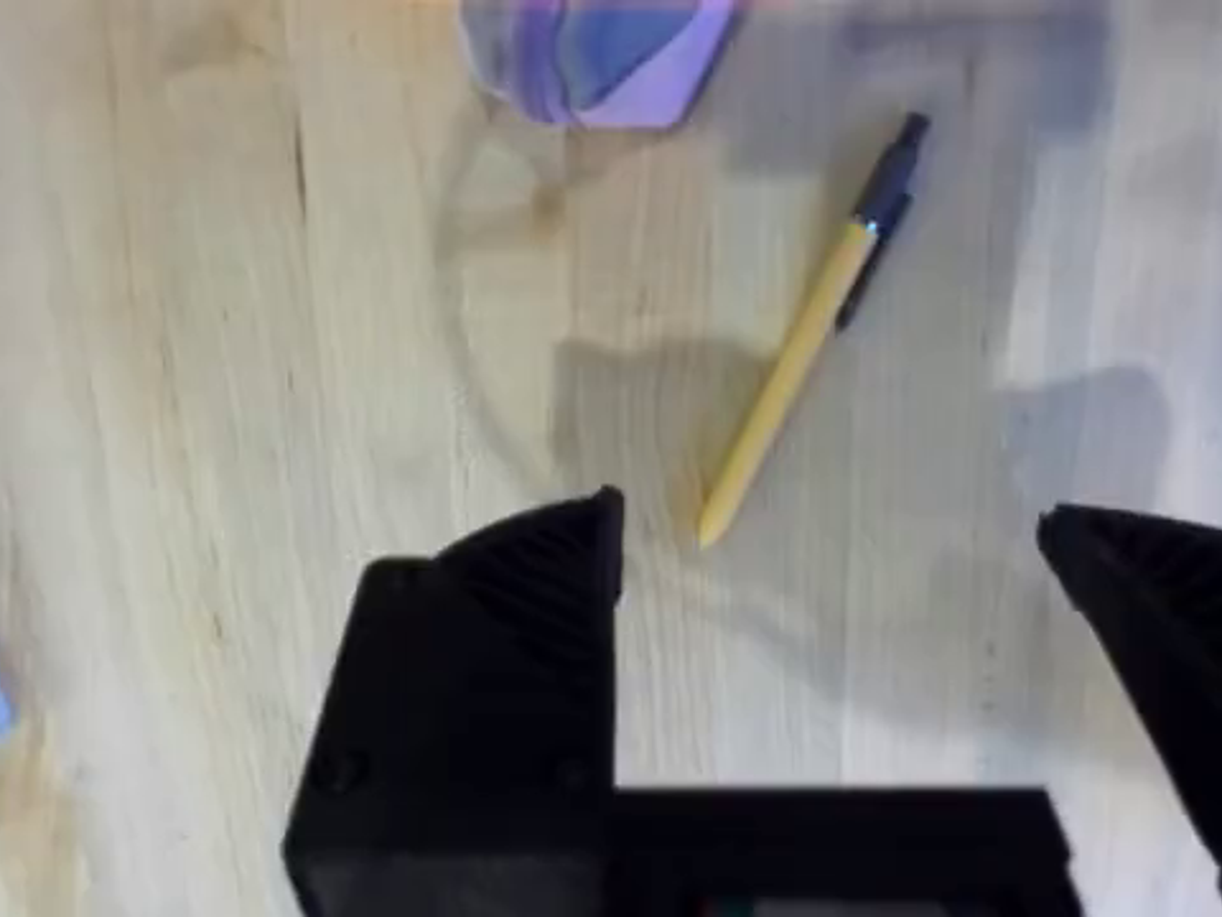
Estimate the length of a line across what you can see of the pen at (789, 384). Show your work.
Physical size ≈ 14.7 cm
Edges: (707, 546), (925, 120)
Size in the image = √((925 - 707)² + (546 - 120)²) = 479 px
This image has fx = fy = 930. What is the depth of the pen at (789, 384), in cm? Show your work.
Depth = focal length · physical size / size in the image = 930 · 14.7 / 479 = 28.5 cm
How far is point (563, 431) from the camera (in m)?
0.32
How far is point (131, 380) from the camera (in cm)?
33.9
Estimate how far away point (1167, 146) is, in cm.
26.3
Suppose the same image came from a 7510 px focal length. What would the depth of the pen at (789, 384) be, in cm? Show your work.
Depth = focal length · physical size / size in the image = 7510 · 14.7 / 479 = 230.5 cm
